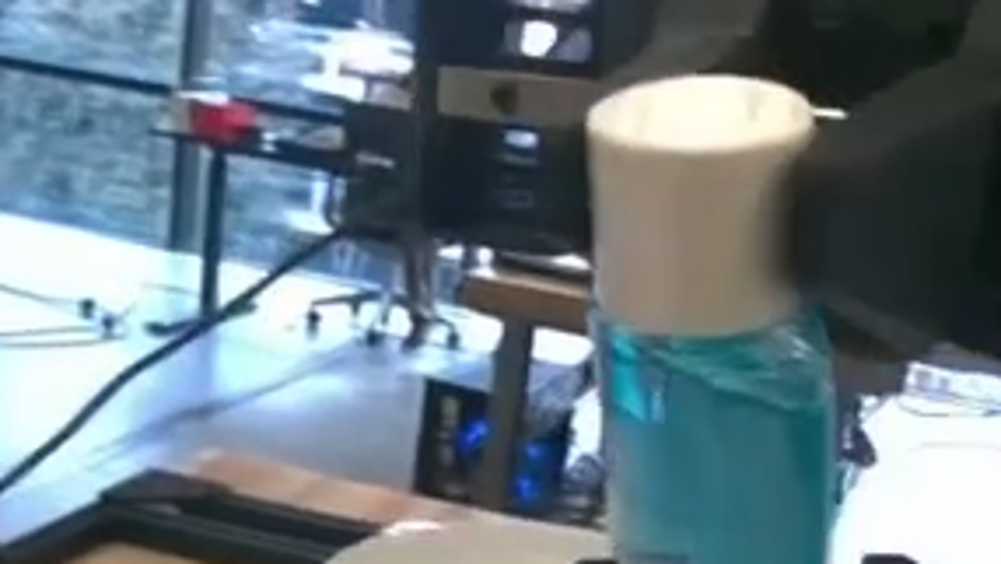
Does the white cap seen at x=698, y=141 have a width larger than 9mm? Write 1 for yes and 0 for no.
1

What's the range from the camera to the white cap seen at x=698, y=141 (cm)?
10.8cm.

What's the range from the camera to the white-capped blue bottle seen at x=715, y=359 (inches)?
4.6in.

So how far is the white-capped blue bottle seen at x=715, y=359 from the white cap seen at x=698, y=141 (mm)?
22mm.

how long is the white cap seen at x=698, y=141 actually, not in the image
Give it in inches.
1.1in.

